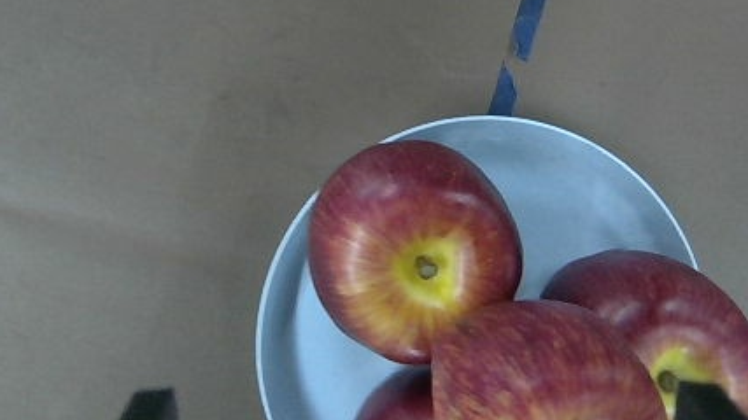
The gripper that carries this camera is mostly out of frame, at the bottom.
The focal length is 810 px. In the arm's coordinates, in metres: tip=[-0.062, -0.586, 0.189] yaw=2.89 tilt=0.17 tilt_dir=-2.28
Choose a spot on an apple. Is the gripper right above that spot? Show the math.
Apple: at (414, 244)
Going straight down, the gripper lands at: (377, 305)
Offset right in the picture ≈ 0.012 m
Offset up in the picture ≈ 0.020 m
Picture right, in the arm's axes = (cos(yaw), sin(yaw)) = (cos(2.89), sin(2.89)) = (-0.969, 0.249)
Picture up, in the arm's axes = (-sin(yaw), cos(yaw)) = (-0.249, -0.969)
Move = offset right * picture right + offset up * picture up = 0.012 * (-0.969, 0.249) + 0.020 * (-0.249, -0.969) = (-0.017, -0.016) m
Goal = tip + move = (-0.062, -0.586) + (-0.017, -0.016) = (-0.079, -0.602) m
Distance to move = sqrt((-0.017)^2 + (-0.016)^2) = 0.023 m
Lined up (within 0.02 m)? 0.023 >= 0.02, so no
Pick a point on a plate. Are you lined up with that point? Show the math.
Plate: at (577, 200)
Going straight down, the gripper lands at: (377, 305)
Offset right in the picture ≈ 0.089 m
Offset up in the picture ≈ 0.029 m
Picture right, in the arm's axes = (cos(yaw), sin(yaw)) = (cos(2.89), sin(2.89)) = (-0.969, 0.249)
Picture up, in the arm's axes = (-sin(yaw), cos(yaw)) = (-0.249, -0.969)
Move = offset right * picture right + offset up * picture up = 0.089 * (-0.969, 0.249) + 0.029 * (-0.249, -0.969) = (-0.093, -0.006) m
Goal = tip + move = (-0.062, -0.586) + (-0.093, -0.006) = (-0.155, -0.592) m
Distance to move = sqrt((-0.093)^2 + (-0.006)^2) = 0.093 m
Lined up (within 0.02 m)? 0.093 >= 0.02, so no
